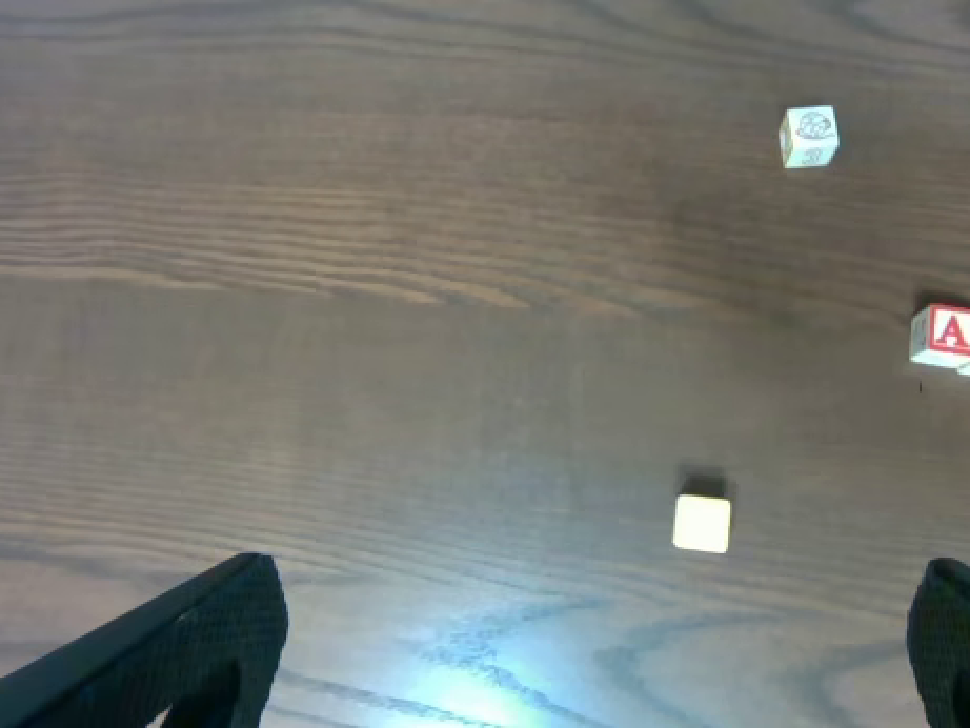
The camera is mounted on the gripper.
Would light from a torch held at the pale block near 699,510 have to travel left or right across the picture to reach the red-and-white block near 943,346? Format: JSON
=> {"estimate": "right"}
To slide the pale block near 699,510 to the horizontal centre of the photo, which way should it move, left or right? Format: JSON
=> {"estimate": "left"}
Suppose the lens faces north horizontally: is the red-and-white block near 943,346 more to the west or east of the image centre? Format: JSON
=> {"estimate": "east"}
